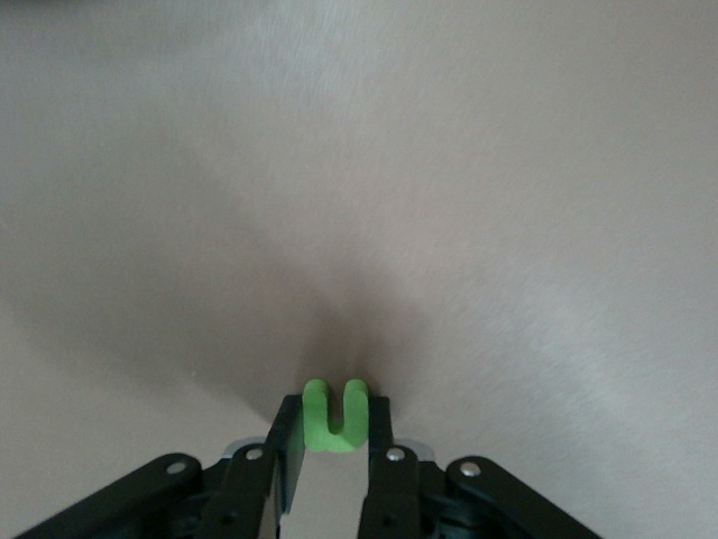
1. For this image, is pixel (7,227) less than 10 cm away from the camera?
no
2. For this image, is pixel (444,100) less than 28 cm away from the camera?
yes
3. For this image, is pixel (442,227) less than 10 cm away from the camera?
no
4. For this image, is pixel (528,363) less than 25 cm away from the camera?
yes
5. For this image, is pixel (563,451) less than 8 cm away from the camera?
no
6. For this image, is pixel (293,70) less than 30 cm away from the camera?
yes
